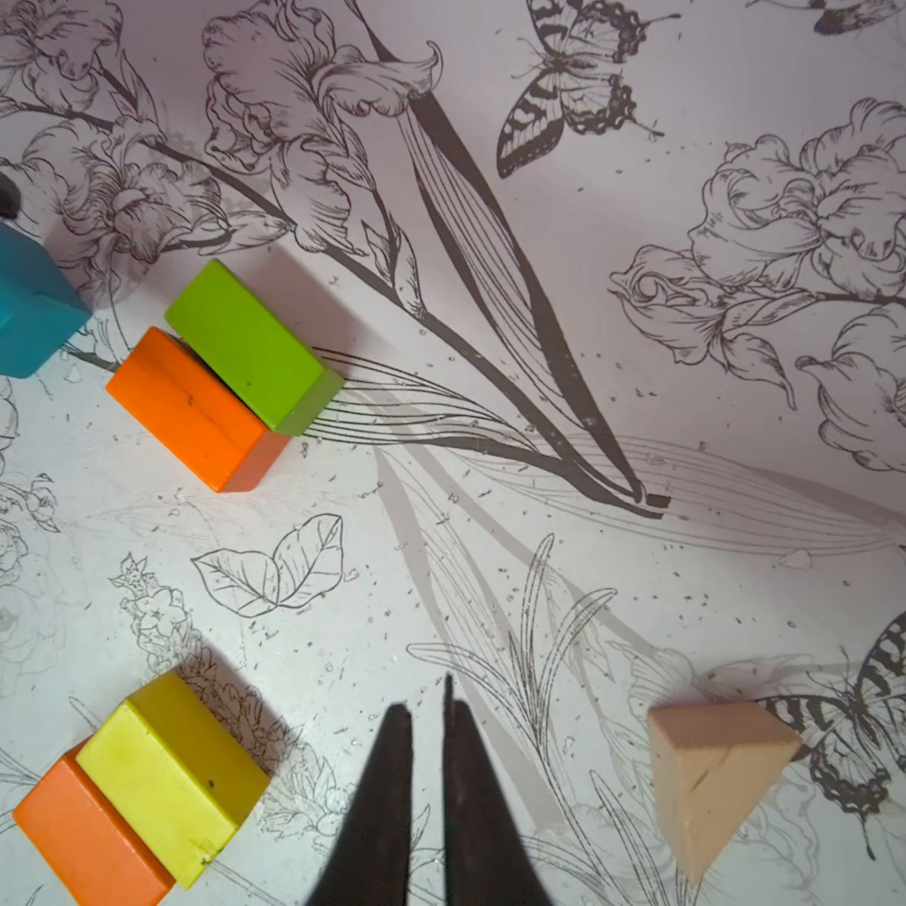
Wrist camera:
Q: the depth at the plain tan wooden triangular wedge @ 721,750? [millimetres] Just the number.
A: 168
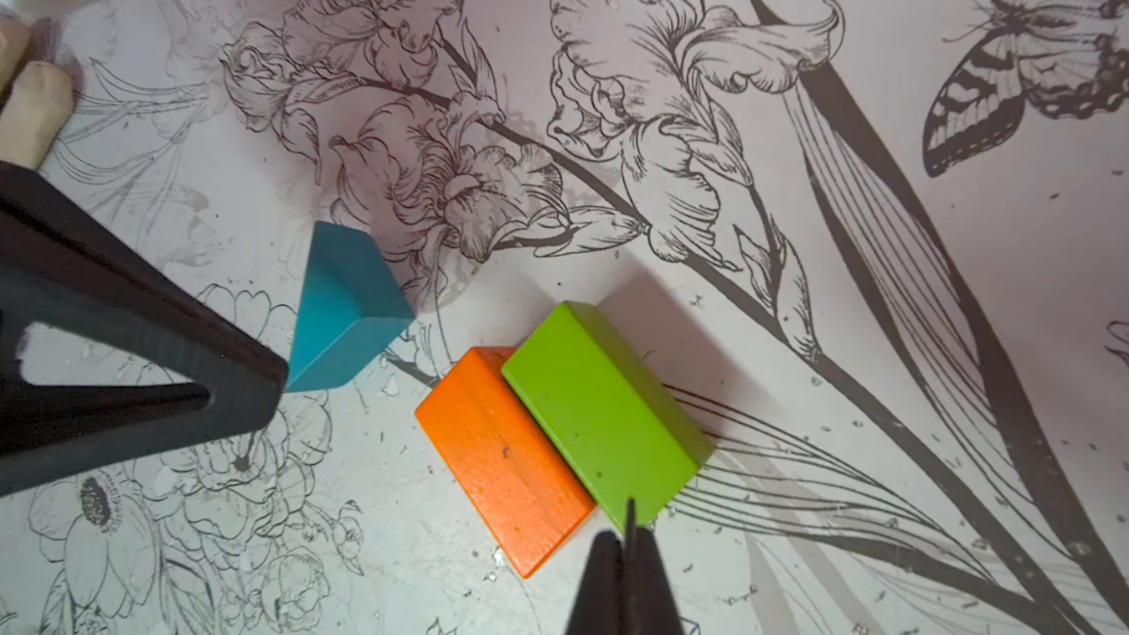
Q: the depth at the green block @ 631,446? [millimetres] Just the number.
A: 164
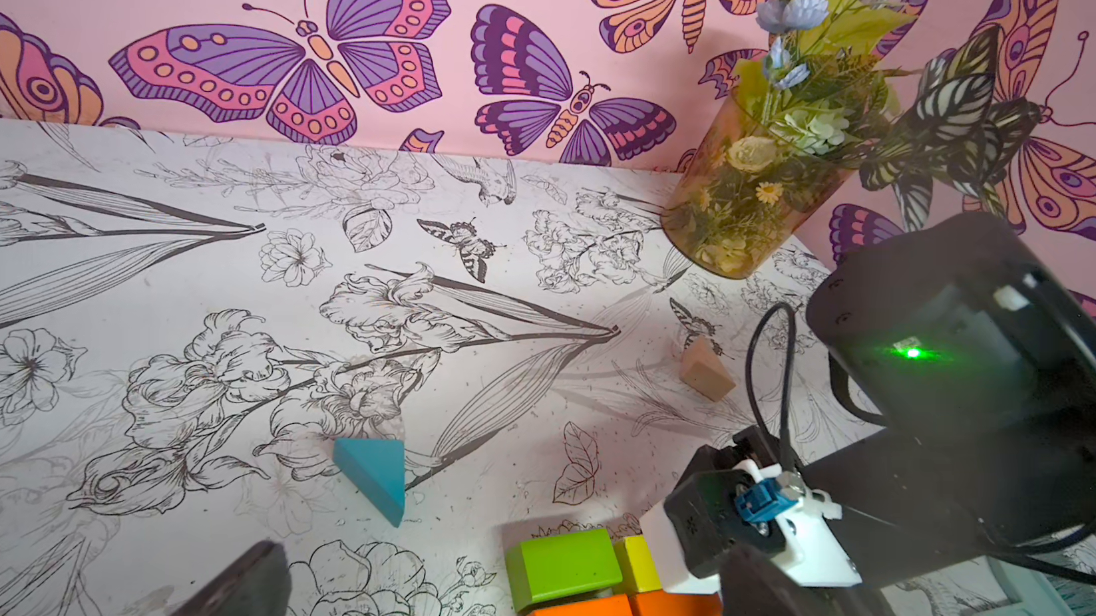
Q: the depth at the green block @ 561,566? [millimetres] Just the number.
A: 260
